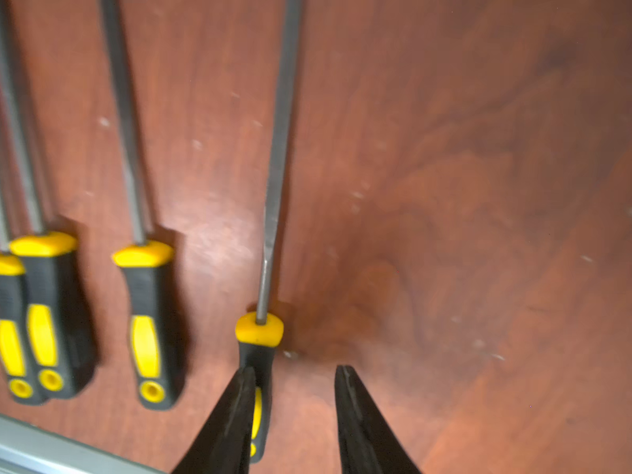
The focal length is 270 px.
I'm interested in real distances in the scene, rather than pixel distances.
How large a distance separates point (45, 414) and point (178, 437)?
2.48 inches

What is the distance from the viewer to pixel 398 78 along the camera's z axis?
8.1cm

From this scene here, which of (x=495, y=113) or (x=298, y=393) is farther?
(x=298, y=393)

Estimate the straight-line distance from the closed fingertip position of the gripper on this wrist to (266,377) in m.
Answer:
0.015

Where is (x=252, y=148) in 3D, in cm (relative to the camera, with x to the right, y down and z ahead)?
(-2.1, -2.7, 8.6)

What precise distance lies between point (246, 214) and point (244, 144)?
0.022 meters

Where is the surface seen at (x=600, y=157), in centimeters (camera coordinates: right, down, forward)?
(8.9, -2.3, 8.9)

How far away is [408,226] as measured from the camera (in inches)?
3.68

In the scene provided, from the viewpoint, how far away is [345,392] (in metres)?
0.084

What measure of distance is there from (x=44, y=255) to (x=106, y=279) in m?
0.020

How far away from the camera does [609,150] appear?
88 mm

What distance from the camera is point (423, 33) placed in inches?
3.08

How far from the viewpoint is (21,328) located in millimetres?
92

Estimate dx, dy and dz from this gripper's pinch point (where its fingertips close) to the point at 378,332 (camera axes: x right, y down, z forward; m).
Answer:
(0.029, -0.015, 0.009)

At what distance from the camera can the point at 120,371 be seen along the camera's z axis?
110 mm

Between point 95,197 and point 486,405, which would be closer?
point 95,197

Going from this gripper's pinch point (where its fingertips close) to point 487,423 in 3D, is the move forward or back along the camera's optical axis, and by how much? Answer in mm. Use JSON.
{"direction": "forward", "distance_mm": 22}

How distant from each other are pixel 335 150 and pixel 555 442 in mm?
148

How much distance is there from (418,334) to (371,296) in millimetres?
24

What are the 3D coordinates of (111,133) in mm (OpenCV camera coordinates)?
(-68, -32, 84)

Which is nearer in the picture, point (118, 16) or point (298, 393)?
point (118, 16)

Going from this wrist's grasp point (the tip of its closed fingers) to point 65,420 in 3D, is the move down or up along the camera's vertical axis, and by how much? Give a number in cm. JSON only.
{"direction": "down", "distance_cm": 2.9}

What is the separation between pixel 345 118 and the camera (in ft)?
0.275

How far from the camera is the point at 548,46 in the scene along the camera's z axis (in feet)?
0.263

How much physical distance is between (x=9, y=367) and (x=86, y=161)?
0.082 metres
